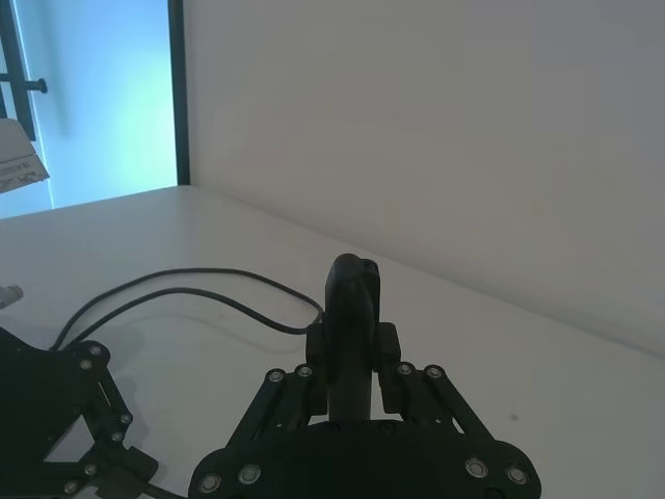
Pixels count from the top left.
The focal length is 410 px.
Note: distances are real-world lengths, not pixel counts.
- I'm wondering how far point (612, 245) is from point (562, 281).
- 6.7 centimeters
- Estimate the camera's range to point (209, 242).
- 55.8 centimeters
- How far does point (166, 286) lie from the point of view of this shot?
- 44.6 centimeters
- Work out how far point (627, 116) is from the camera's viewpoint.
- 40.2 centimeters
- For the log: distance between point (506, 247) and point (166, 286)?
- 40.7 centimeters
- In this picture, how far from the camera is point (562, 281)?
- 48.4 centimeters
